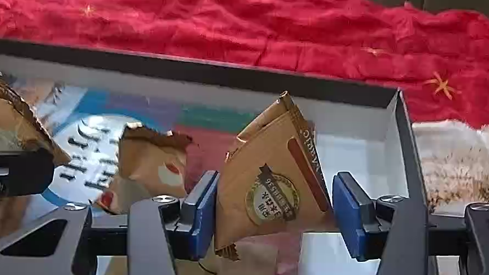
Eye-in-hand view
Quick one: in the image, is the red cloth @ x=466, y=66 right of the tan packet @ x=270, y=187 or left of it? right
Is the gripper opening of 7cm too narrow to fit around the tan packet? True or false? False
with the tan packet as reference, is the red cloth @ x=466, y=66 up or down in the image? up
